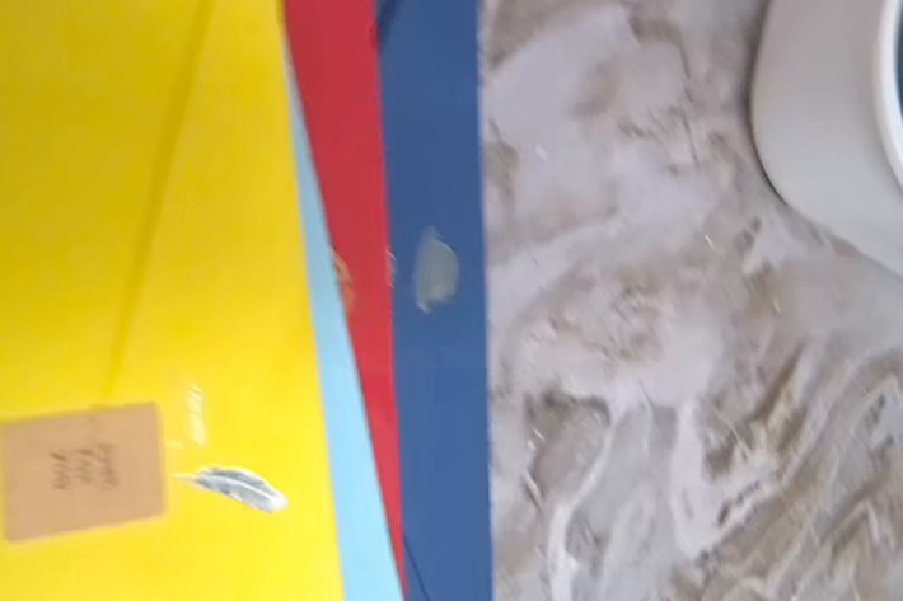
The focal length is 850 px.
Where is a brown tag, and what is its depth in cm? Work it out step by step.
Location: (74, 465)
Endpoints: (72, 412), (87, 529)
Apparent size = sqrt((87 - 72)^2 + (529 - 412)^2) = 118 px
True size: about 2.6 cm
Depth = focal length * true size / apparent size = 850 * 2.6 / 118 = 18.7 cm
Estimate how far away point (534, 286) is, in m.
0.265
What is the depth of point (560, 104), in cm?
27.0
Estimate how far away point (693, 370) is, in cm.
29.2
